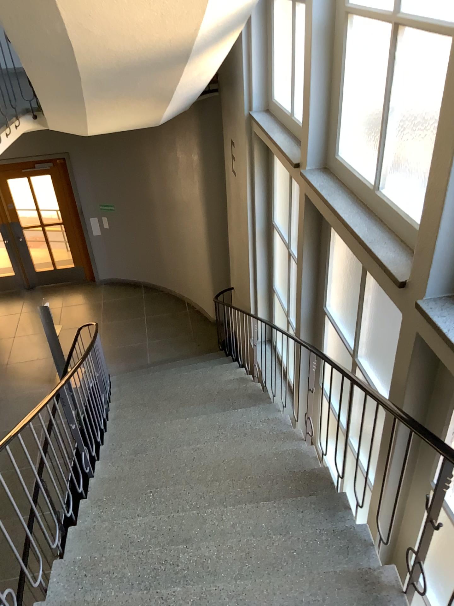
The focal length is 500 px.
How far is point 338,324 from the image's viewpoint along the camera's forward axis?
153 inches

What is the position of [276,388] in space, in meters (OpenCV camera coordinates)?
(0.48, 0.87, 4.77)

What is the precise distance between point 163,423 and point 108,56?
9.84 feet

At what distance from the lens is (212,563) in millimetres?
2473

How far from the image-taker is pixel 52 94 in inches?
160

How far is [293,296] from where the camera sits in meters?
4.30

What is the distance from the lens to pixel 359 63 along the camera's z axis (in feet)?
10.3

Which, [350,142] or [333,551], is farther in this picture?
[350,142]

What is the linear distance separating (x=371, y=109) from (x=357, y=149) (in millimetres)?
269

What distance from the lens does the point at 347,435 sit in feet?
9.32

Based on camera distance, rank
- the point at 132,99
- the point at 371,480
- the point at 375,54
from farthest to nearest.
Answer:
the point at 132,99 > the point at 375,54 > the point at 371,480

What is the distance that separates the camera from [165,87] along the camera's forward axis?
4.03m

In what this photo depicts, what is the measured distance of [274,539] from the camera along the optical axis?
2.61 metres

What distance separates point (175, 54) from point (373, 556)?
3.18 m

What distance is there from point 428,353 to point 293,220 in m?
1.88

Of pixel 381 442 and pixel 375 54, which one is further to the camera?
pixel 375 54

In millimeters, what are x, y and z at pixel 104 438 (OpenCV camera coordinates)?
(-1040, 1205, 4301)

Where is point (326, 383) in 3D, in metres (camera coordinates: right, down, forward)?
(0.66, 0.57, 3.30)

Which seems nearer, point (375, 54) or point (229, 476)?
point (375, 54)

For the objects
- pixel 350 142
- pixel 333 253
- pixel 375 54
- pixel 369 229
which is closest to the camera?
pixel 369 229

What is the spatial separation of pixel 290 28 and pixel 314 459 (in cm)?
352

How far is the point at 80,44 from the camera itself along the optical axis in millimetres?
2990

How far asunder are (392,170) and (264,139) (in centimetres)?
205
